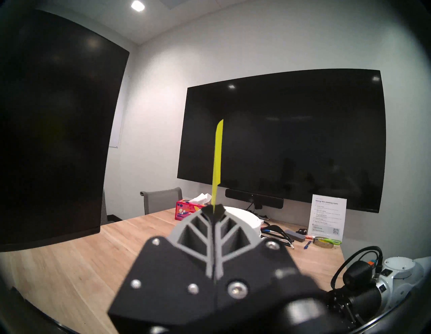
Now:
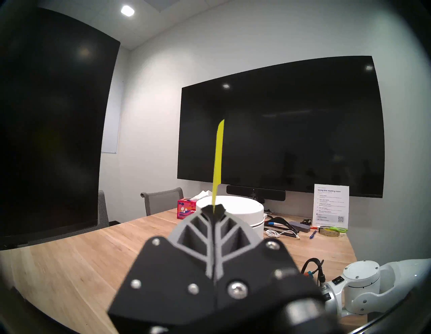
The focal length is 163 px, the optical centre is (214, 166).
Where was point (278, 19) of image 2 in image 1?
[288, 25]
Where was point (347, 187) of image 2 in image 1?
[345, 200]
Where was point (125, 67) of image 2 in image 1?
[132, 61]
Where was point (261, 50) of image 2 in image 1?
[269, 55]
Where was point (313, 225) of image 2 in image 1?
[308, 235]
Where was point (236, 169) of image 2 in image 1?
[236, 173]
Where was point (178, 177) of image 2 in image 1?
[178, 177]
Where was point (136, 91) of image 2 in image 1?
[141, 87]
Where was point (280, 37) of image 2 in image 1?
[289, 43]
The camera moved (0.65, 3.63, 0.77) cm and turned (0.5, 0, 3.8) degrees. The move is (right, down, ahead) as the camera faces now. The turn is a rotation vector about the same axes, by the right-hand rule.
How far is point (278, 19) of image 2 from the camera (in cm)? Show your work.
Same point in image 1: (288, 25)
Lens distortion: too large to triangulate
Depth ≈ 128.4 cm
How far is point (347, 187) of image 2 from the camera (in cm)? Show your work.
Same point in image 1: (345, 200)
Lens distortion: too large to triangulate
Depth ≈ 92.4 cm
